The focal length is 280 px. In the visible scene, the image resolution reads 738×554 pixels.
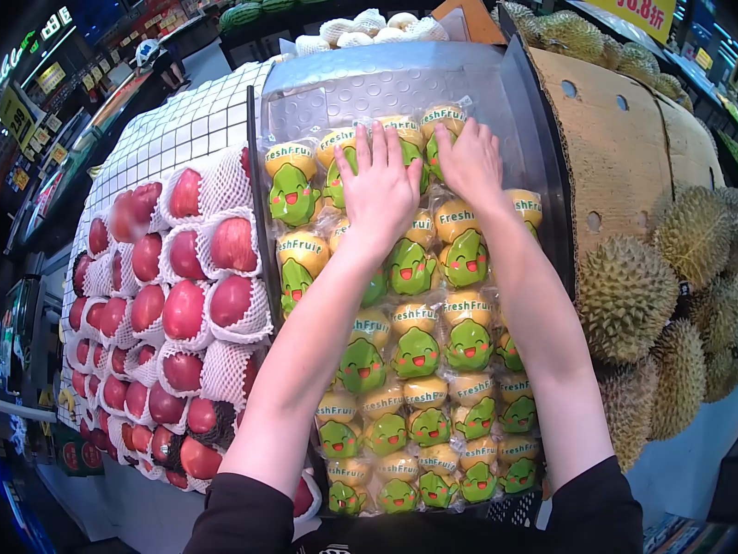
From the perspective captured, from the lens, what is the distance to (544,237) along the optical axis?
33.6cm

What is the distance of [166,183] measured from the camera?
35.5cm

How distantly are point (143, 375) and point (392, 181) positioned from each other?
0.52 meters

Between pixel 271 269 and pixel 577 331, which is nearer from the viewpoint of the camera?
pixel 577 331

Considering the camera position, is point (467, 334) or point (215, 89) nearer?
point (467, 334)

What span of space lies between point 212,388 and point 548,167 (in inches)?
21.41

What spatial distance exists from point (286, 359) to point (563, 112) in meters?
0.56

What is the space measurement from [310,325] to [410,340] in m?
0.17

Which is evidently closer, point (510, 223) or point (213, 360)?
point (510, 223)

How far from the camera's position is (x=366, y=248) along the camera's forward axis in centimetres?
30.5

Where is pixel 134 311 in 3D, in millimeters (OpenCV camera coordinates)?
(-386, 55, 346)

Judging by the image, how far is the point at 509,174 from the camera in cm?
38.8

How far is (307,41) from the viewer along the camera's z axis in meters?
0.49

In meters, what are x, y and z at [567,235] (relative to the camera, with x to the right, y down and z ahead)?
(0.247, -0.054, 0.289)

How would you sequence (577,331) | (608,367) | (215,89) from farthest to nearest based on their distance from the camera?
(215,89) → (608,367) → (577,331)

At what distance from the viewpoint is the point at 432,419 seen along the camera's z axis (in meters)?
0.38

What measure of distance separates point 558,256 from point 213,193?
1.576 feet

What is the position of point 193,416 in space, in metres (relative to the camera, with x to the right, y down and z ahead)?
(-0.282, 0.220, 0.348)

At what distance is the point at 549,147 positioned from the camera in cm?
28.2

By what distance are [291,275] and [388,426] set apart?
0.27m

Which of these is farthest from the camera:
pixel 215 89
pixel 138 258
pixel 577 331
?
pixel 215 89

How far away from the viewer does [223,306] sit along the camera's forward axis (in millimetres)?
336

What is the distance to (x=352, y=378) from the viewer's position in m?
0.38
